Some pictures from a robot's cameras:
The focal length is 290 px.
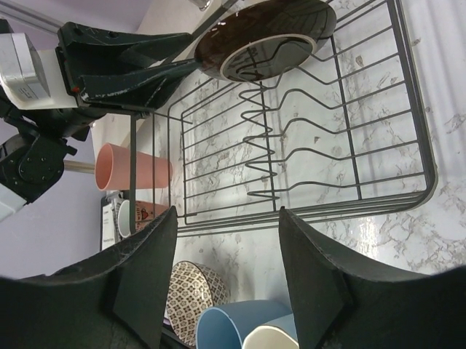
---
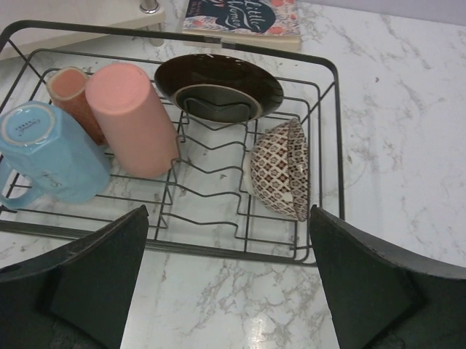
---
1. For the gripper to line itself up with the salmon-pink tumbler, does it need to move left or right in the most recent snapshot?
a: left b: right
a
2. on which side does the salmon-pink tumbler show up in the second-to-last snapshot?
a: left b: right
a
